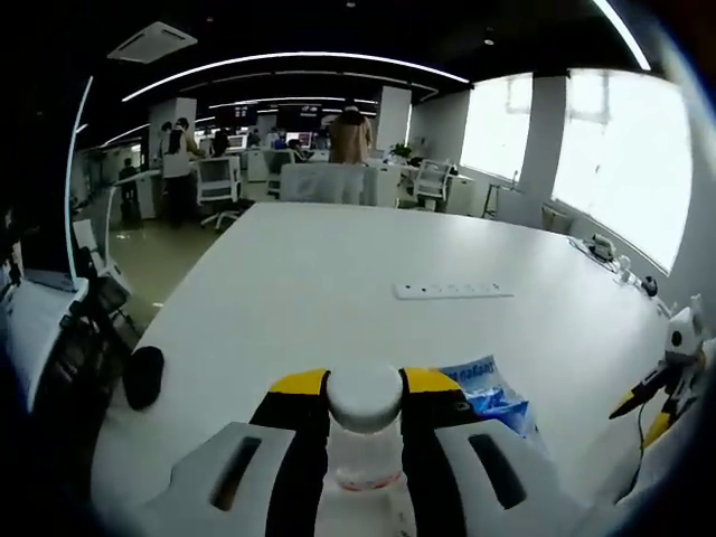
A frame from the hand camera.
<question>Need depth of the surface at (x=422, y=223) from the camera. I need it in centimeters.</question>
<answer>84.3 centimeters</answer>
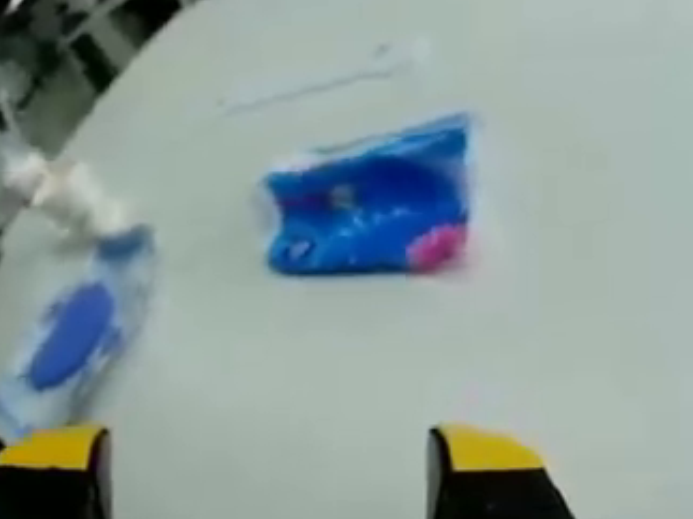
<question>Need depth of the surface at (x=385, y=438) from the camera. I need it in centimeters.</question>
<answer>19.4 centimeters</answer>
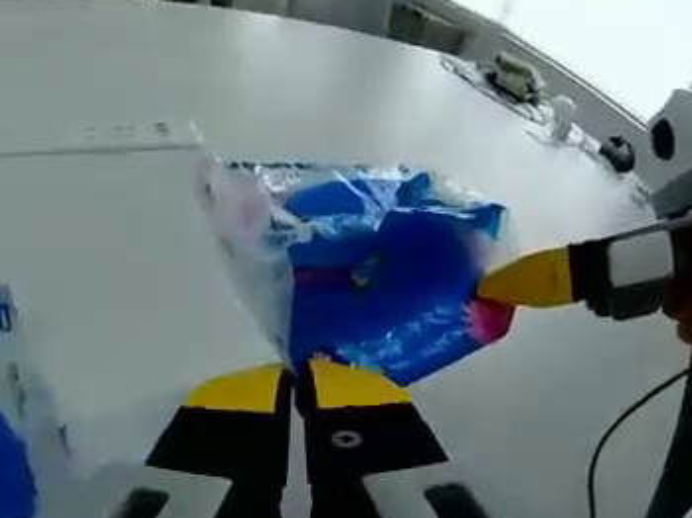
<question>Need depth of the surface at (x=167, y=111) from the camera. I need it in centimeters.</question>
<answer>42.1 centimeters</answer>
